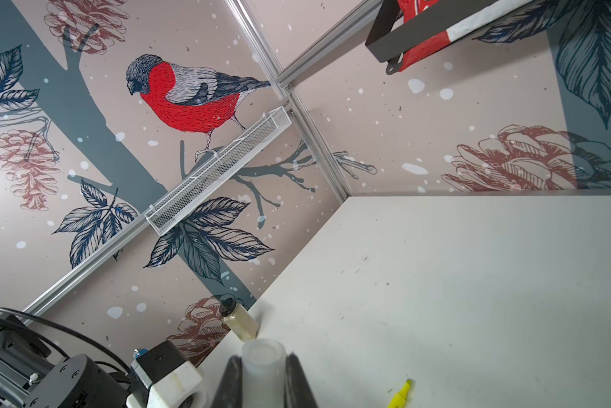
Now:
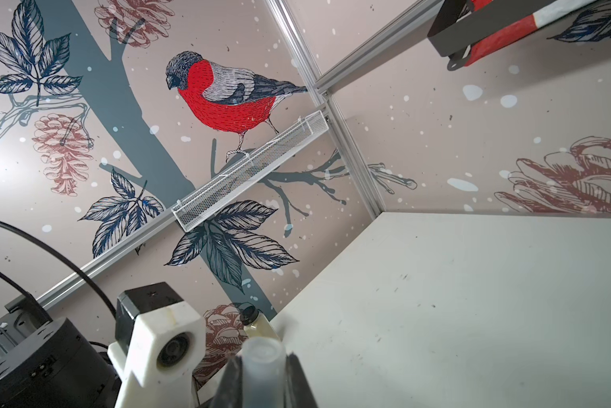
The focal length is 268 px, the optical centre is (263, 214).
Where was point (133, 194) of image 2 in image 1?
[106, 202]
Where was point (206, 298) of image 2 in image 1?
[187, 294]
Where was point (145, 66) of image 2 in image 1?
[104, 73]
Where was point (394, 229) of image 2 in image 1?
[357, 214]
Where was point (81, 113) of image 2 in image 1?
[42, 127]
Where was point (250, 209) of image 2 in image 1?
[223, 205]
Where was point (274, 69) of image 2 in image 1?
[235, 66]
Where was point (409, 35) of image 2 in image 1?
[359, 32]
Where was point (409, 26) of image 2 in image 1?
[358, 24]
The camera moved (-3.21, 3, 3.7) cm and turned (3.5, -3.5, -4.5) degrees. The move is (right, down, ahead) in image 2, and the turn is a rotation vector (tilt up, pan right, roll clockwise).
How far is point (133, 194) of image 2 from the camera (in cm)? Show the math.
In image 1: (106, 202)
Lens distortion: small
Without the rotation = (106, 202) rotated by (-3.5, 3.5, 4.5) degrees = (128, 207)
Parallax in y = 207 - 194 = 13 px
Pixels from centre = 207 - 214 = -7 px
Depth = (focal length · move down - pixels from centre · move ahead) / parallax = (268 · 3 - (-7) · 3.7) / 13 = (804 - (-25.9)) / 13 = 829.9 / 13 = 63.8 cm
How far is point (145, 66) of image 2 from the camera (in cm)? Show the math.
In image 1: (104, 73)
Lens distortion: small, but non-square pixels can throw off triangulation
Estimated depth ≈ 64.8 cm
